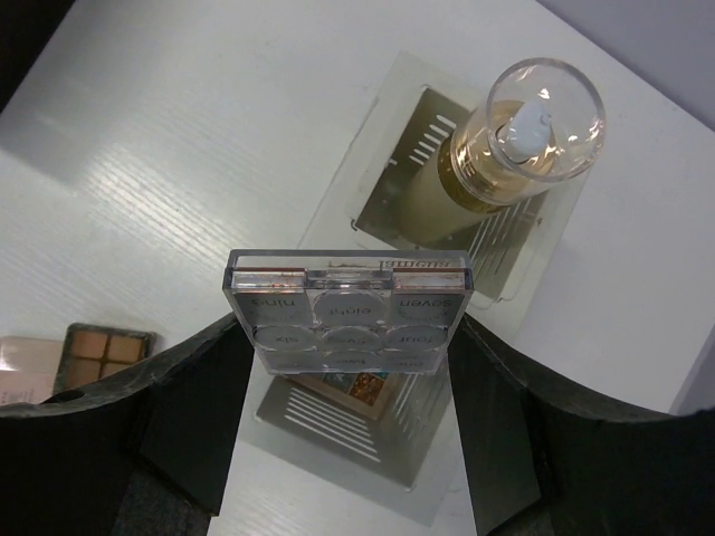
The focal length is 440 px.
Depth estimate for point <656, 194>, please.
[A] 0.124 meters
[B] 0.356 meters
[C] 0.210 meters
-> [B]
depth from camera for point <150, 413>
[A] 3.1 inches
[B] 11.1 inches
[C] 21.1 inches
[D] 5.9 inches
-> [A]
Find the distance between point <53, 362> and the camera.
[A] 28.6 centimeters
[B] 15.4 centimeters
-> [A]
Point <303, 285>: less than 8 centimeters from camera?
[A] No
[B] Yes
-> [A]
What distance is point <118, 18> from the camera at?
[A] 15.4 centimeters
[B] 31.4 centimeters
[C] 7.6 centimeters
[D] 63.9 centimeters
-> [B]
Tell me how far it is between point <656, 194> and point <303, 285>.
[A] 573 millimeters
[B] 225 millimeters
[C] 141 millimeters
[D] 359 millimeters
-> [D]
